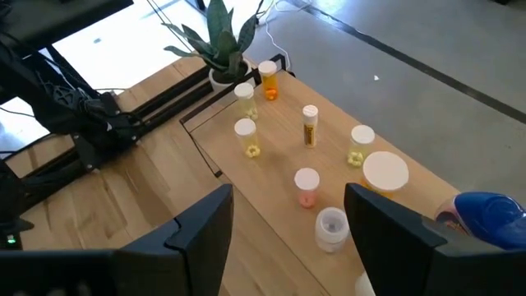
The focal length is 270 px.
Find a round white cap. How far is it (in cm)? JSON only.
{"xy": [386, 169], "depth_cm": 27.5}
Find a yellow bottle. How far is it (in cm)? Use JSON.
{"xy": [267, 68], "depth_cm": 39.2}
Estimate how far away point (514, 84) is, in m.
1.61
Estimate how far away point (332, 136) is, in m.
0.38
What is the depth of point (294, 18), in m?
2.28
